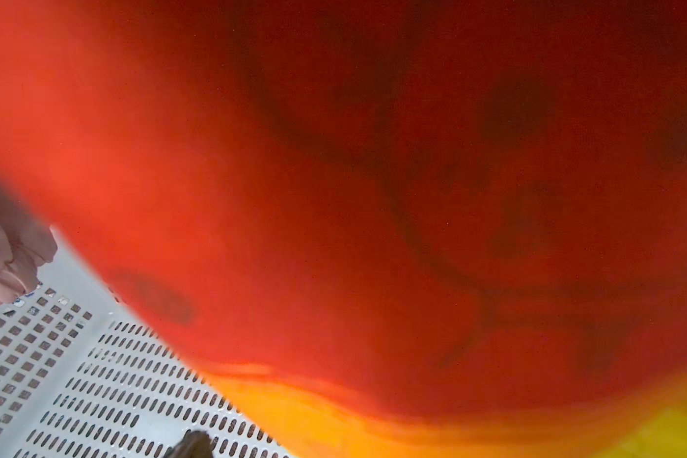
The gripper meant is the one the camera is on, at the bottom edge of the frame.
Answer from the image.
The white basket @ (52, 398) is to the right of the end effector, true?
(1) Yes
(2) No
(2) No
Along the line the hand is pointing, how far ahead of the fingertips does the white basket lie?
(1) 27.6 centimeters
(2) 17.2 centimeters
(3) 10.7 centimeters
(2) 17.2 centimeters
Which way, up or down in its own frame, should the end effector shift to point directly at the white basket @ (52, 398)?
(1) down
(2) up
(1) down
